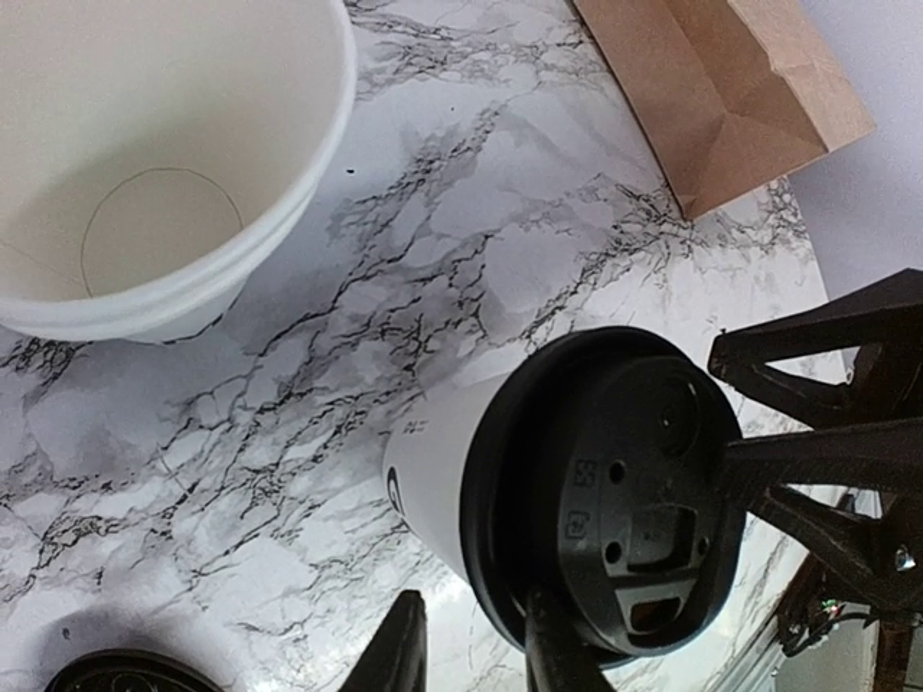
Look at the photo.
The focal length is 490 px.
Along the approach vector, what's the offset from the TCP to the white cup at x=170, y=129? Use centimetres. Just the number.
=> 8.0
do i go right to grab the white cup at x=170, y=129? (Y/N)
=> N.
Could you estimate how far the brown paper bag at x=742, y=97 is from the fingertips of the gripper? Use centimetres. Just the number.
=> 31.2
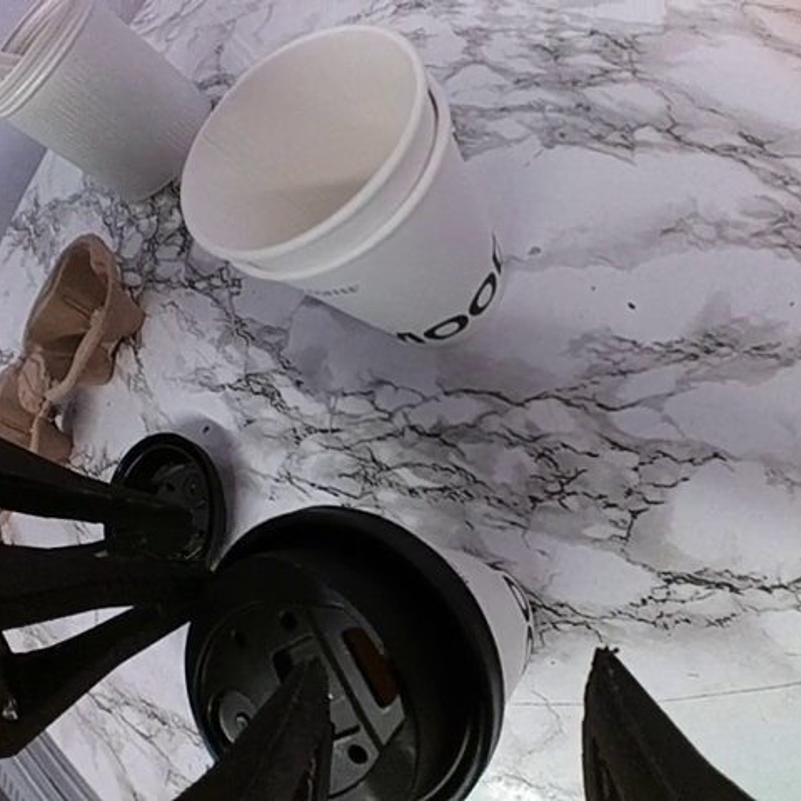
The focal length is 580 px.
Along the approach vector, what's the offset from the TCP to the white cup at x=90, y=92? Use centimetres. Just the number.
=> 28.4
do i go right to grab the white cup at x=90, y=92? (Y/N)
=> N.
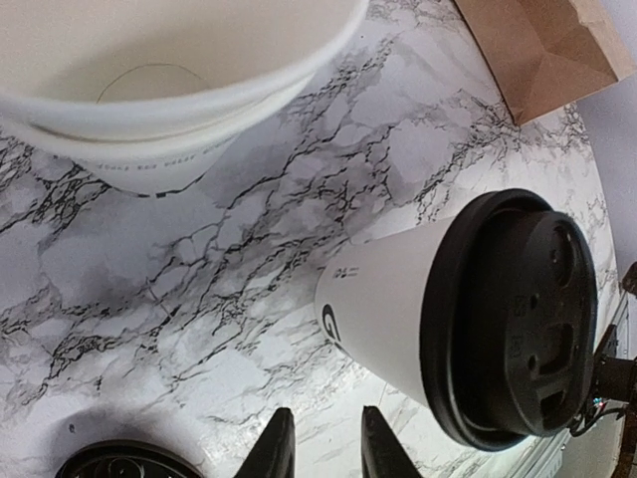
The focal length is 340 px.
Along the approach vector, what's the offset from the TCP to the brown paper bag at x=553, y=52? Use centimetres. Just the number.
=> 21.4
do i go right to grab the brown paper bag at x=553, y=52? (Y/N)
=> Y.
